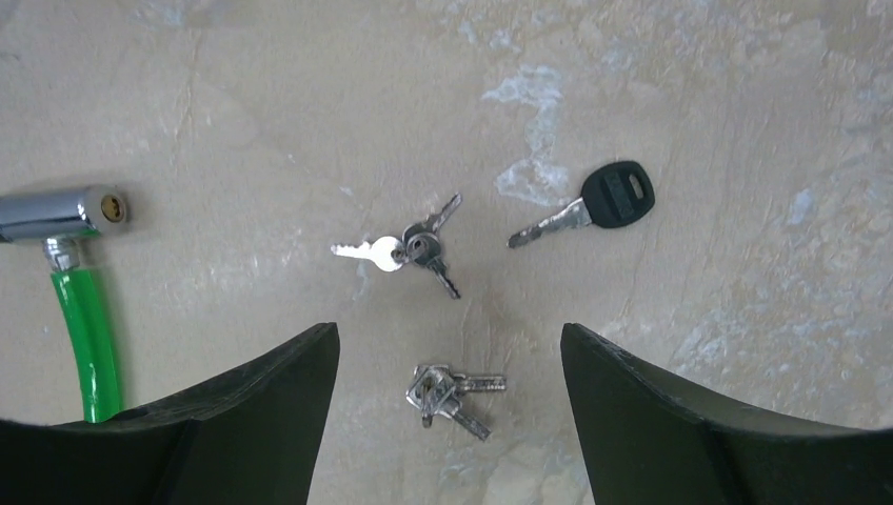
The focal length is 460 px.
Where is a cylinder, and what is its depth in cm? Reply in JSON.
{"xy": [79, 213], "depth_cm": 17.8}
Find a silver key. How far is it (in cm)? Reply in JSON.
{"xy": [385, 253], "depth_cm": 19.8}
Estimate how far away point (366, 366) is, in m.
0.204
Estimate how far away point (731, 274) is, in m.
0.195
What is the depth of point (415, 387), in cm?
20.4
